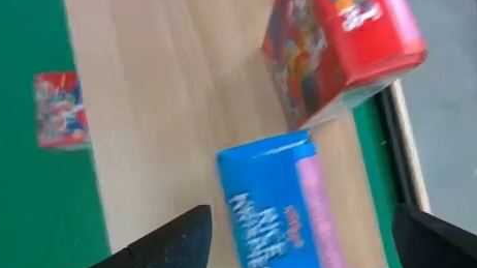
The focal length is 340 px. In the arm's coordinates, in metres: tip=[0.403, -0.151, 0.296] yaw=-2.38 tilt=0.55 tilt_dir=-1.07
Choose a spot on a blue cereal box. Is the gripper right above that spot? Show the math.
Blue cereal box: at (284, 228)
Spot straight below the gripper: (295, 222)
Offset right in the image ≈ -0.005 m
Offset up in the image ≈ -0.002 m
Image right, in the arm's axes = (cos(yaw), sin(yaw)) = (cos(-2.38), sin(-2.38)) = (-0.724, -0.690)
Image up, in the arm's axes = (-sin(yaw), cos(yaw)) = (0.690, -0.724)
Move = offset right × image right + offset up × image up = -0.005 × (-0.724, -0.690) + (-0.002) × (0.690, -0.724) = (0.002, 0.005) m
Target = tip + move = (0.403, -0.151) + (0.002, 0.005) = (0.405, -0.146) m
Distance to move = √(0.002² + 0.005²) = 0.005 m
Lined up (within 0.02 m)? 0.005 < 0.02, so yes
